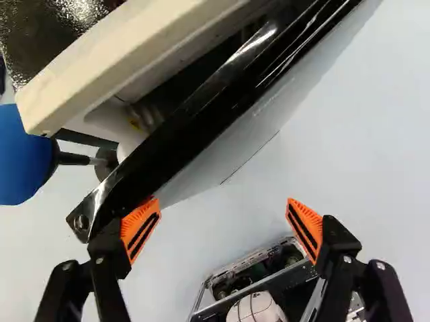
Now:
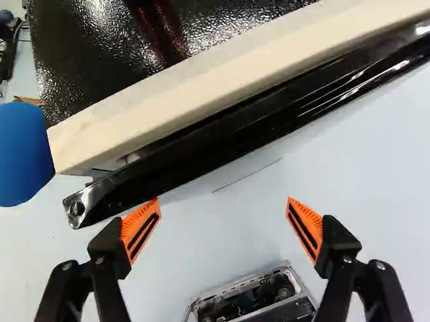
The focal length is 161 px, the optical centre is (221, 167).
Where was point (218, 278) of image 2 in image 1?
[228, 254]
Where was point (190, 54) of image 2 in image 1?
out of view
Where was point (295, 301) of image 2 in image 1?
[302, 265]
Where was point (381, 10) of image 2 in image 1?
out of view
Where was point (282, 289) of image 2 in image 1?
[290, 258]
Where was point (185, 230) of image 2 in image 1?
[190, 213]
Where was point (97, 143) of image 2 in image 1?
[56, 97]
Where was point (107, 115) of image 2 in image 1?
[62, 69]
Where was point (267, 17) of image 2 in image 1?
out of view
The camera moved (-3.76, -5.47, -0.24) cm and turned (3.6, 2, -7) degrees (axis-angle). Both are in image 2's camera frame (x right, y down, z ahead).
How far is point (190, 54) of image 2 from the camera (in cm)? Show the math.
In image 1: out of view, so can't triangulate
Depth ≈ 15.8 cm
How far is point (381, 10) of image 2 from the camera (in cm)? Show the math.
In image 1: out of view, so can't triangulate
Depth ≈ 13.8 cm
